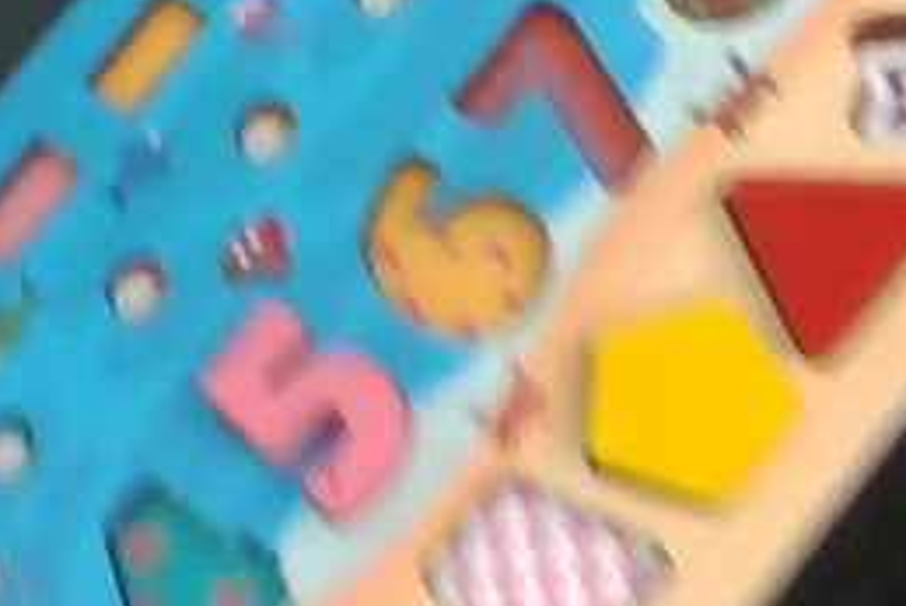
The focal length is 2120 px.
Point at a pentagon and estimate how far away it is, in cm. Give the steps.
Position in the image: (690, 401)
Endpoints: (589, 402), (795, 402)
Span in the image = 795 − 589 = 206 px
Real span ≈ 3.4 cm
Depth = focal length × real span / span in the image = 2120 × 3.4 / 206 = 35.0 cm
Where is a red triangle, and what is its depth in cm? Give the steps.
Position in the image: (834, 250)
Endpoints: (773, 175), (882, 284)
Span in the image = √((882 − 773)² + (284 − 175)²) = 154 px
Real span ≈ 2.6 cm
Depth = focal length × real span / span in the image = 2120 × 2.6 / 154 = 35.8 cm
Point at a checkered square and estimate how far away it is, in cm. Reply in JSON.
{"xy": [547, 590], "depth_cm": 35.8}
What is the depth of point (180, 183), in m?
0.41
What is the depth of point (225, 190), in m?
0.40
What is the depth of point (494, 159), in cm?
38.9
